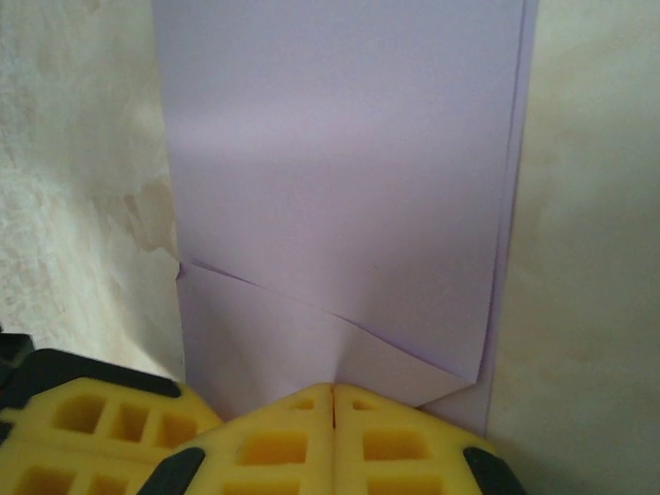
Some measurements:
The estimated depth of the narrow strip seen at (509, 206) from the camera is 0.060 m.
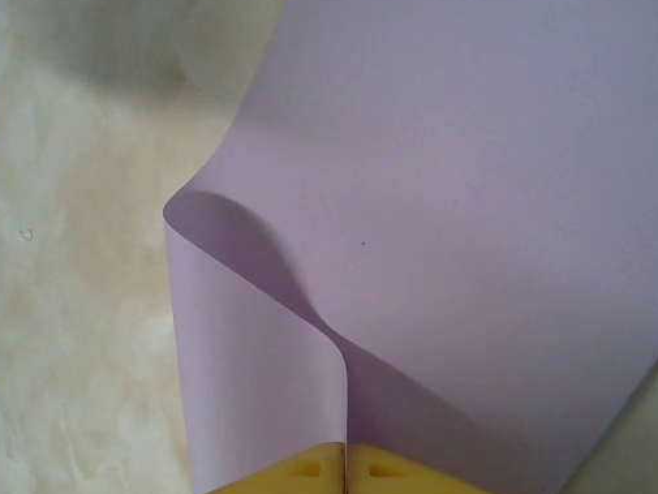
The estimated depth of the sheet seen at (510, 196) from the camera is 0.087 m.
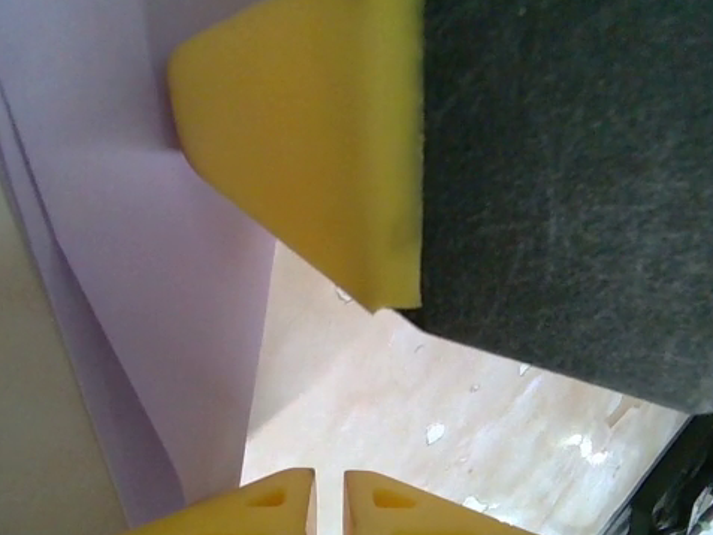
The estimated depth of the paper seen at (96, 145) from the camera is 0.070 m.
